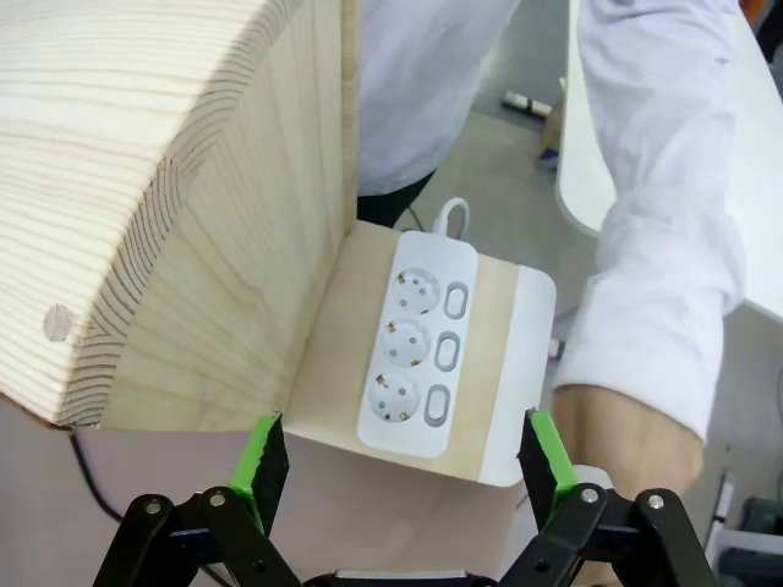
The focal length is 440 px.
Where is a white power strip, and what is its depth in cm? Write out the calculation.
Position in the image: (411, 385)
Opposite edges: (399, 451), (441, 236)
Size in pixels = √((441 - 399)² + (451 - 236)²) = 219 px
Real size ≈ 17.4 cm
Distance from the camera = focal length · real size / size in pixels = 440 · 17.4 / 219 = 35.0 cm
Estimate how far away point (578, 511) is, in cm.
9.5
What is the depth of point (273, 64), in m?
0.125
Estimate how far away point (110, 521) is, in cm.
34.6
